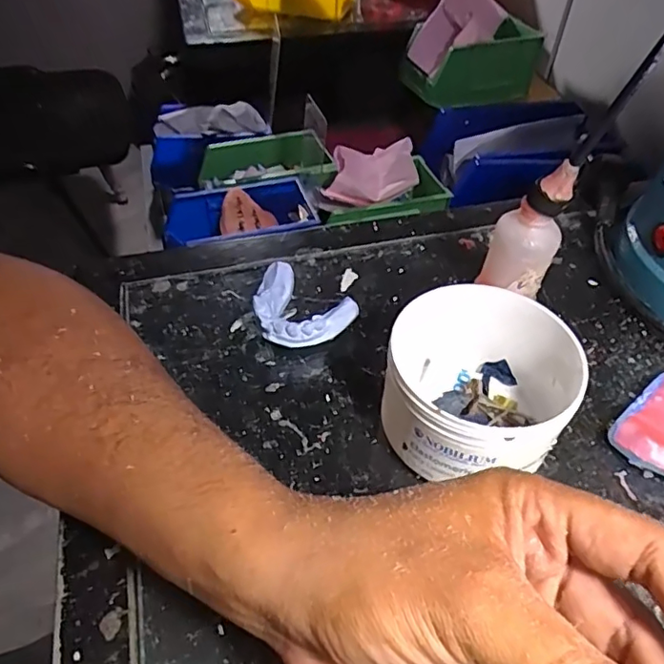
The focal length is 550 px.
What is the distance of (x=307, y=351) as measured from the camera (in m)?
0.343

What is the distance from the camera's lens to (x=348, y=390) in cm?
32.3

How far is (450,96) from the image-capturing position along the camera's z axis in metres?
0.742

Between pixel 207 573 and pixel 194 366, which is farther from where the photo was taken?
pixel 194 366

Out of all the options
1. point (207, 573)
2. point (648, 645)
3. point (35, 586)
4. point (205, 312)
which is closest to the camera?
point (648, 645)

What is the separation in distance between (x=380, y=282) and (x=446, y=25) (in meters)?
0.504

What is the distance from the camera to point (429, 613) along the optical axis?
14.9cm

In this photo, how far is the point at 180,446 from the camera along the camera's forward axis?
208 millimetres

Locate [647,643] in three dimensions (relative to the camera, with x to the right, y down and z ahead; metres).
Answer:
(0.090, 0.089, 0.158)

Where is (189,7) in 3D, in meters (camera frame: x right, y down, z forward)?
(-0.205, -0.466, 0.795)

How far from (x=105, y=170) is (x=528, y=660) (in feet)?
6.590

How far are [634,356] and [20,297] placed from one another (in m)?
0.347

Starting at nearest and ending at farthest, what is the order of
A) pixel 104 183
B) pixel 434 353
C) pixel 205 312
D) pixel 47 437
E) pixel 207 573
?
pixel 207 573
pixel 47 437
pixel 434 353
pixel 205 312
pixel 104 183

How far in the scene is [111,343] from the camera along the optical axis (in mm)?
253

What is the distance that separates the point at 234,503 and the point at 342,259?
0.244m

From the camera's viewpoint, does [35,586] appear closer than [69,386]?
No

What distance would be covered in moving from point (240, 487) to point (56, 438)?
0.086 meters

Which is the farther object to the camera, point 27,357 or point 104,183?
point 104,183

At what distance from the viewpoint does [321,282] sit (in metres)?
0.386

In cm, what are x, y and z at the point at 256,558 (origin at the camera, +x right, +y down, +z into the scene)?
(-2.4, 7.2, 17.7)

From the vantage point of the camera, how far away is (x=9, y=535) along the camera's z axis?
3.544ft

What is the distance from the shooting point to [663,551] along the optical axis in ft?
0.511

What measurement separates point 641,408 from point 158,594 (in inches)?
10.34
